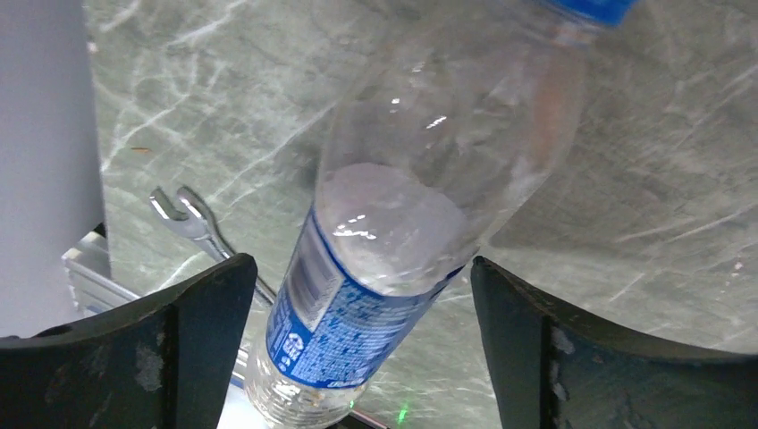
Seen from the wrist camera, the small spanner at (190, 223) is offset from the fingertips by 9.6 cm left.
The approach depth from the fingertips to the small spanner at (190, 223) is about 4.7 cm.
